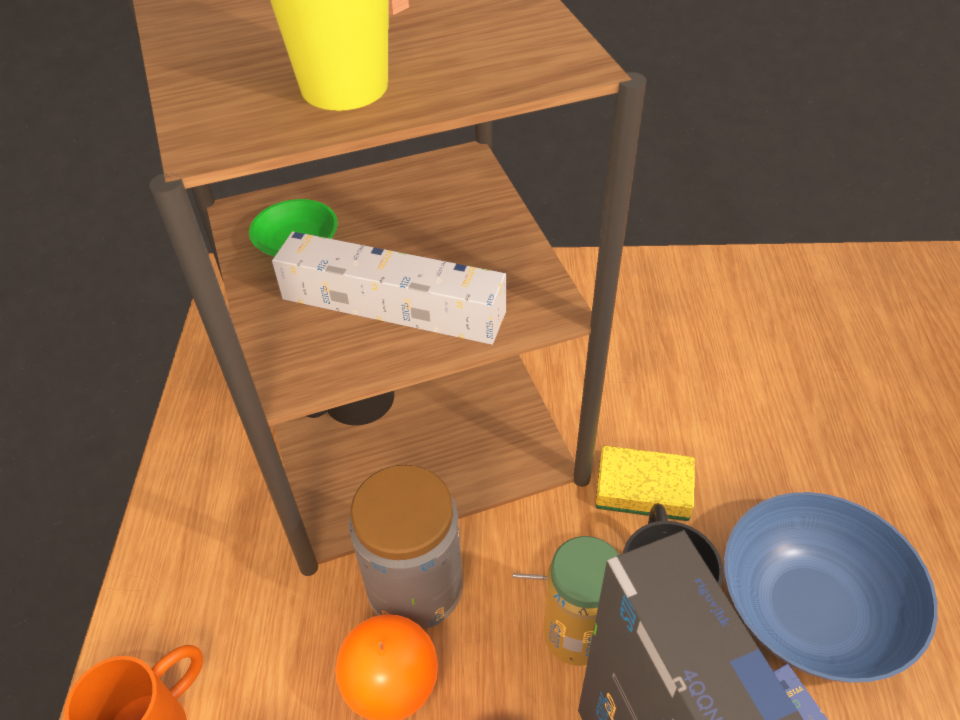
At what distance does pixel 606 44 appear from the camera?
104.56 inches

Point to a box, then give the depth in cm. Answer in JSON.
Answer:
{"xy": [392, 286], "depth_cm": 65.7}

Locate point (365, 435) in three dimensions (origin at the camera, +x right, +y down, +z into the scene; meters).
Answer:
(-0.121, 0.080, 0.889)

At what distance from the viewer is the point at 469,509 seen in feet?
2.716

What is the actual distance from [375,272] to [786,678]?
1.467 ft

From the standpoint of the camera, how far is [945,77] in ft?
8.161

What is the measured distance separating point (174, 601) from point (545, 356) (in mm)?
463

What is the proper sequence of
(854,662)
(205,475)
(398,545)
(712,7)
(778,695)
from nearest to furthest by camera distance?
(778,695)
(398,545)
(854,662)
(205,475)
(712,7)

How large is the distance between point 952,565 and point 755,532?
0.619 ft

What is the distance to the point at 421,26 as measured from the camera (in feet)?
1.862

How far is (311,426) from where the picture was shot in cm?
89.9

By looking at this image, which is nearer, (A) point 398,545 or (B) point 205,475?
(A) point 398,545

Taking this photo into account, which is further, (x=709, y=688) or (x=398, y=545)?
(x=398, y=545)

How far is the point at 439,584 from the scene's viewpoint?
702mm

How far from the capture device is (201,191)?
781 millimetres

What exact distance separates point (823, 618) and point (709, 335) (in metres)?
0.349

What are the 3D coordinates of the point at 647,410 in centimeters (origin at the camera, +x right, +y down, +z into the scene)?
(18.1, 5.5, 91.1)

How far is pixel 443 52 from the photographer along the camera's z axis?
0.544 metres
